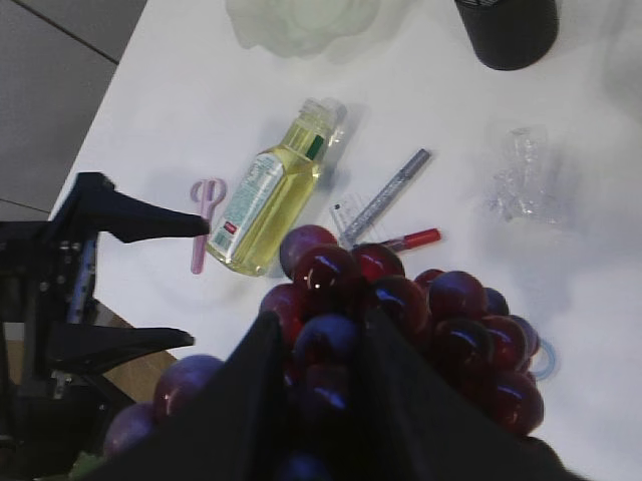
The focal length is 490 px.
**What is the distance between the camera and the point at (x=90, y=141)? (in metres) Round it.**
0.80 m

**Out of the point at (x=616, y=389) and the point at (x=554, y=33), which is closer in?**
The point at (x=616, y=389)

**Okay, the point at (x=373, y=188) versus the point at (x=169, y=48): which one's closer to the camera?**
The point at (x=373, y=188)

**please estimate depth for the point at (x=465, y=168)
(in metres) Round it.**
0.49 m

